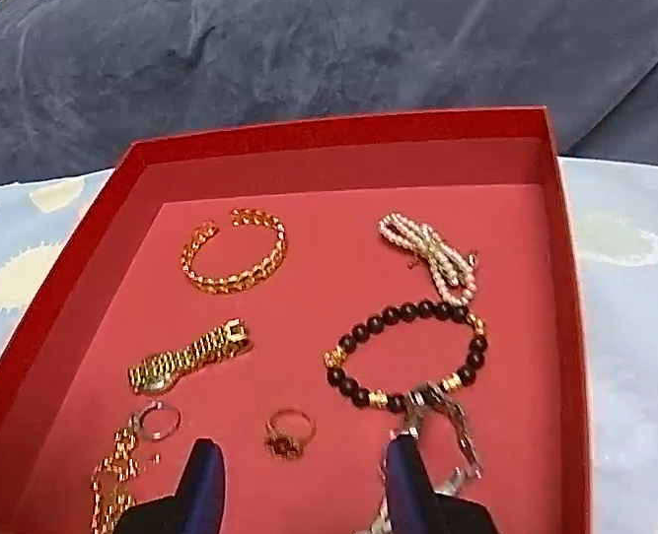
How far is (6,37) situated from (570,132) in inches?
34.62

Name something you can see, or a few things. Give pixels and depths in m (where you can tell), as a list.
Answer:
- gold watch band (189, 356)
- dark stone (288, 434): 0.244 m
- tangled gold chain (115, 479)
- shallow red cardboard tray (574, 346): 0.197 m
- gold chain-link bangle (239, 247)
- pink-and-white pearl strand (426, 247)

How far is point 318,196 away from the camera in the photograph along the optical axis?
348 millimetres

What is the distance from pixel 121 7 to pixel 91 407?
71.7 cm

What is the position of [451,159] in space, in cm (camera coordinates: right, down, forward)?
(6.6, -5.8, 31.8)

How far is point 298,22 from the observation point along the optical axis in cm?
73.2

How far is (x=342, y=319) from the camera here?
0.928ft

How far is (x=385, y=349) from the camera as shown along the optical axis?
26.5cm

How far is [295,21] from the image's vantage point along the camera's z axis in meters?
0.73

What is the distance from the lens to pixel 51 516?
0.23m

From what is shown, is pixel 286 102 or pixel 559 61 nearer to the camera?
pixel 559 61

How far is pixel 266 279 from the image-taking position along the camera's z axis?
1.025 feet

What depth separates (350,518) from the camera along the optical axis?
213 mm

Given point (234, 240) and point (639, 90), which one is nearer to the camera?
point (234, 240)

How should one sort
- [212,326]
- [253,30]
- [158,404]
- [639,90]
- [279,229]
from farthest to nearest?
[253,30] > [639,90] > [279,229] > [212,326] > [158,404]

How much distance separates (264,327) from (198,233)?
8.4 centimetres

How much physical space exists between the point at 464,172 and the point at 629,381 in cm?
14.6

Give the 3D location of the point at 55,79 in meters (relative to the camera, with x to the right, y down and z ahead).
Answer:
(-0.430, -0.304, 0.866)
